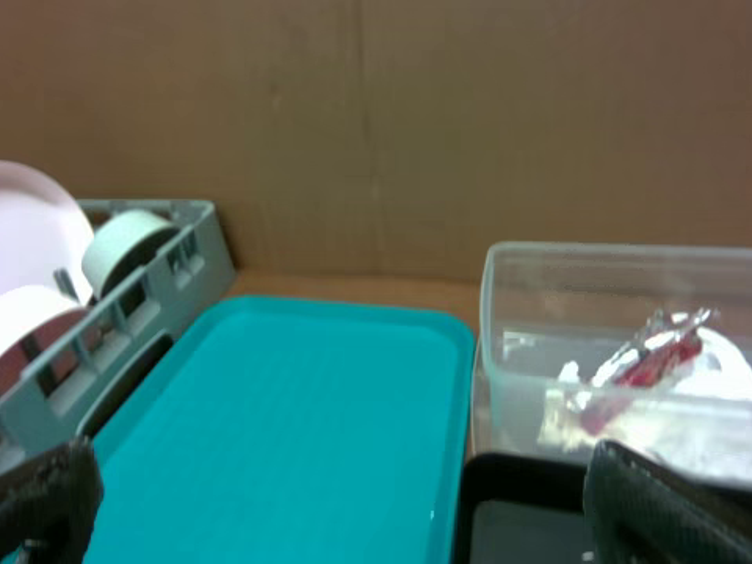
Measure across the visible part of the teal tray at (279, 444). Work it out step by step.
True size ≈ 30.6 cm
Edge pixels: (106, 424), (463, 452)
Size in the image = √((463 - 106)² + (452 - 424)²) = 358 px
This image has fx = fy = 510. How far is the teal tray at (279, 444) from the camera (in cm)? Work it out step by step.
Depth = focal length · true size / size in the image = 510 · 30.6 / 358 = 43.6 cm
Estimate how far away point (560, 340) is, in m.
0.493
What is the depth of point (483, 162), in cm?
53.5
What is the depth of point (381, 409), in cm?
44.8
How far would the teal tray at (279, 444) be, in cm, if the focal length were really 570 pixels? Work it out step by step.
Depth = focal length · true size / size in the image = 570 · 30.6 / 358 = 48.7 cm
